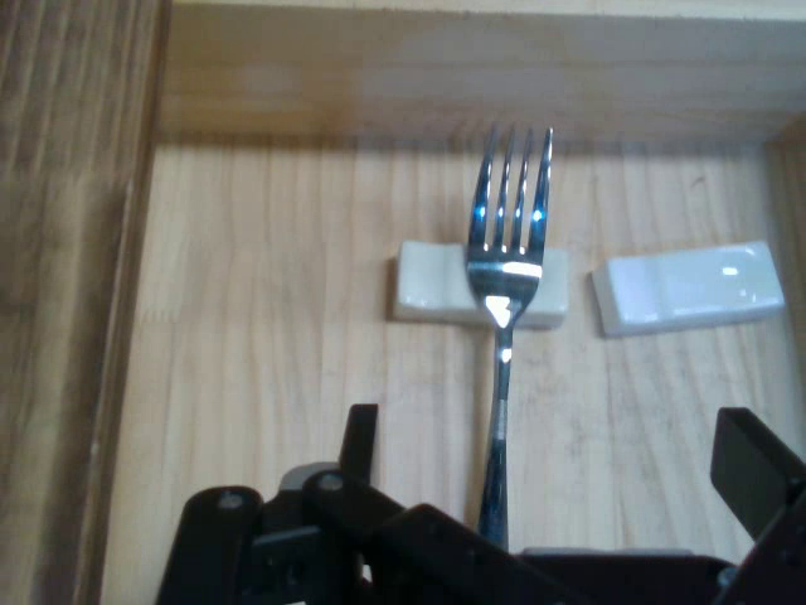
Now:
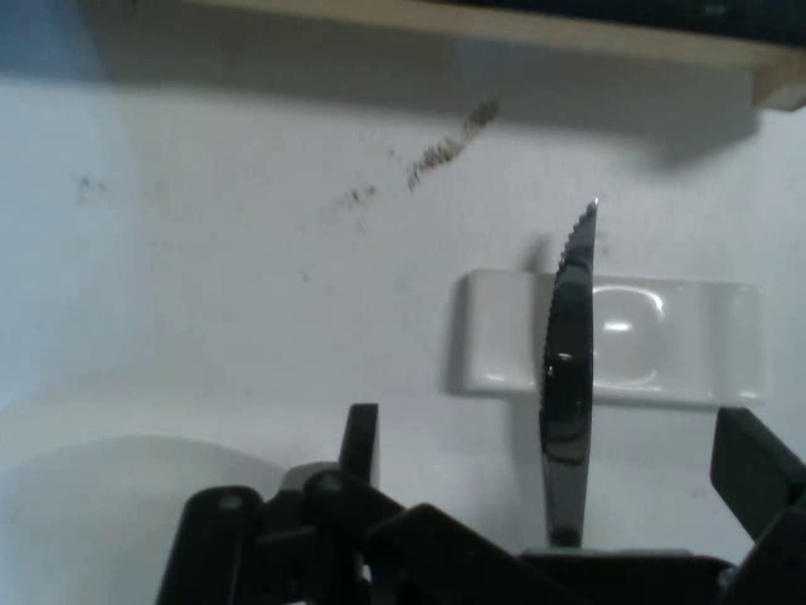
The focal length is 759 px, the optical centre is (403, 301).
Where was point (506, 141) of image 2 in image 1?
out of view
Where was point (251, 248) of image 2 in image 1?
out of view
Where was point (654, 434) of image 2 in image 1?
out of view
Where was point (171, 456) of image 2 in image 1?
out of view
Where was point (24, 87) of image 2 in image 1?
out of view
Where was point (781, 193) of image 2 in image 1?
out of view
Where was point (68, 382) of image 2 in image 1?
out of view
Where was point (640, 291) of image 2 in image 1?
out of view
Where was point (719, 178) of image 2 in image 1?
out of view
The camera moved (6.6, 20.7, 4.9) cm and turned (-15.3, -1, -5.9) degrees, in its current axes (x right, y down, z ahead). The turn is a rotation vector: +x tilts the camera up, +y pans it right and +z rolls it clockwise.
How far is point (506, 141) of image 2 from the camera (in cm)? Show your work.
Same point in image 1: out of view, so can't triangulate
Depth ~ 27.0 cm
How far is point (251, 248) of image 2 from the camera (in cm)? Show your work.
Same point in image 1: out of view, so can't triangulate
Depth ~ 26.2 cm
